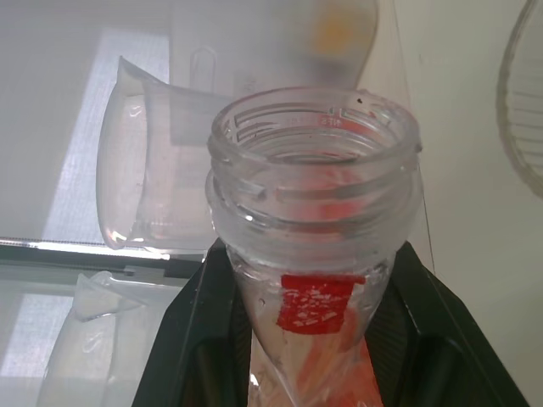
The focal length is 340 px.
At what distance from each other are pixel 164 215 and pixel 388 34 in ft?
1.031

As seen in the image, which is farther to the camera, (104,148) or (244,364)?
(104,148)

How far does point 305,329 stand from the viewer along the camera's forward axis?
62 mm

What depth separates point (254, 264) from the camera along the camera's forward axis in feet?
0.204

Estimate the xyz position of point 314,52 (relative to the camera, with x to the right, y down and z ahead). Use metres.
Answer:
(0.050, -0.174, 0.389)

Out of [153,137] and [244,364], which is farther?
[153,137]

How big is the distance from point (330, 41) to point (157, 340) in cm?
39.5

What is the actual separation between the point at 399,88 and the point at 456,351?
1.064 ft

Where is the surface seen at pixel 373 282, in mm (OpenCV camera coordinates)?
(19, 15, 62)

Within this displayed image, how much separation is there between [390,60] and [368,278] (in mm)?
362

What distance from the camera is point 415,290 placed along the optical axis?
63mm

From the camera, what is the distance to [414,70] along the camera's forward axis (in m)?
0.311

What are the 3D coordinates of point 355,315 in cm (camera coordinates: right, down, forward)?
(1.6, 2.2, 6.4)

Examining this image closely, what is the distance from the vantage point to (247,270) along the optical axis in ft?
0.208

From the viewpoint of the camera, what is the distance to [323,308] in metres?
0.060

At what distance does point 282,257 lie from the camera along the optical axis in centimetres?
6.0

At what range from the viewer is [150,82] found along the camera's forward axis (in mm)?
355

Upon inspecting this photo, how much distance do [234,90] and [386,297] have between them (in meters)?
0.385

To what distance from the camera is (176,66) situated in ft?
1.283

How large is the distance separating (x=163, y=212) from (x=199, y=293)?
27.9 centimetres
